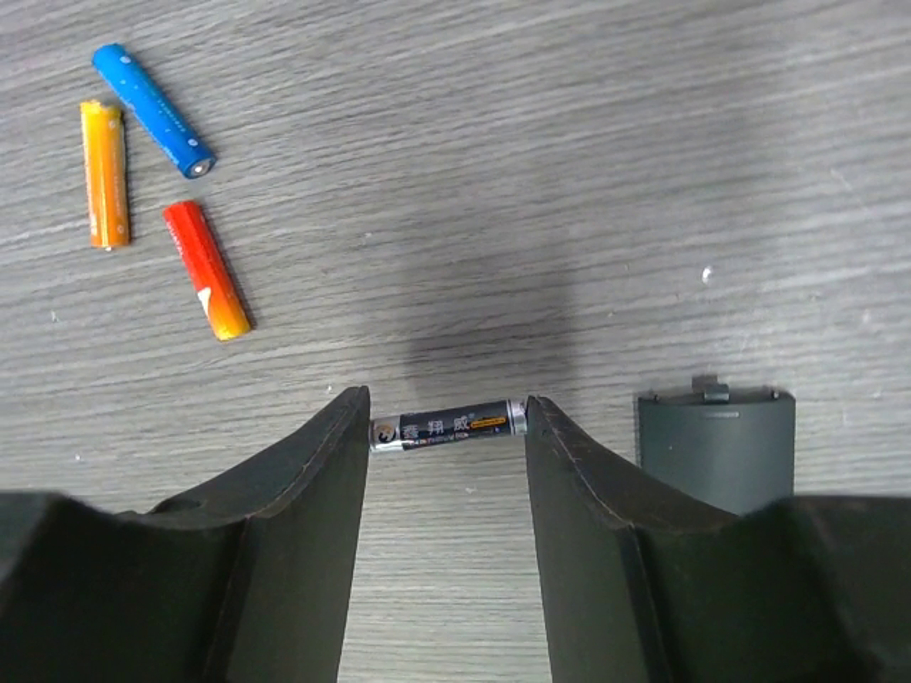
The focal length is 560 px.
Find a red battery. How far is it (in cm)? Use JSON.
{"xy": [185, 219], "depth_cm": 16.3}
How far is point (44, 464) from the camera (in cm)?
20.5
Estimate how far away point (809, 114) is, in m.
0.131
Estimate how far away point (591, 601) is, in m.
0.078
